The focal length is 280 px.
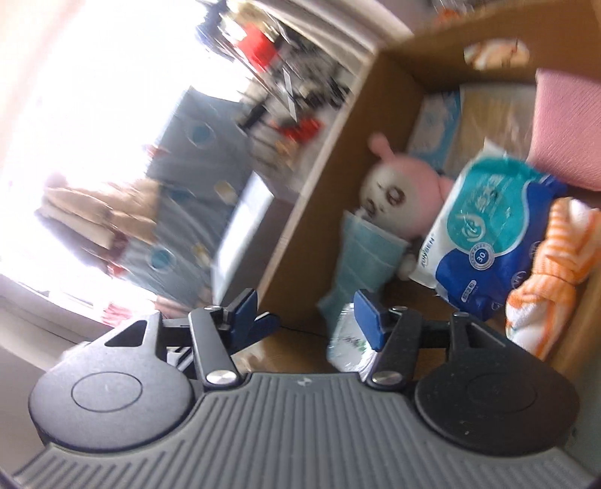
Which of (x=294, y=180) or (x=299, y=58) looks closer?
(x=299, y=58)

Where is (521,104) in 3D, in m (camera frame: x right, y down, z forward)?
(0.234, -0.138, 0.215)

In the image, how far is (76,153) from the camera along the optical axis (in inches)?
73.23

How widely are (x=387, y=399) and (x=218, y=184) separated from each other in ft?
7.46

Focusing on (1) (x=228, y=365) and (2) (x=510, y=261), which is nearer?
(1) (x=228, y=365)

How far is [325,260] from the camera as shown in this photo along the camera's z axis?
1.161 ft

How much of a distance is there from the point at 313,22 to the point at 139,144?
181.7cm

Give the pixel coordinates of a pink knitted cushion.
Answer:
(567,132)

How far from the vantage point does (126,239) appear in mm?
1716

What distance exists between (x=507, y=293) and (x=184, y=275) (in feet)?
7.66

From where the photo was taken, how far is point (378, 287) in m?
0.31

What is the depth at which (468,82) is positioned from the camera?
272 millimetres

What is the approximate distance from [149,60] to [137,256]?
1780 mm

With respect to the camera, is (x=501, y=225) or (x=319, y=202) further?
(x=319, y=202)

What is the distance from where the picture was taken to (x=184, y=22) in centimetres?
194.2

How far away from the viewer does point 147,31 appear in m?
1.84

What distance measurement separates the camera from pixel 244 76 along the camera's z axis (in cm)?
228.5

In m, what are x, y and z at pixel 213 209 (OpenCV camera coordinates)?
(-0.735, -0.180, 2.170)
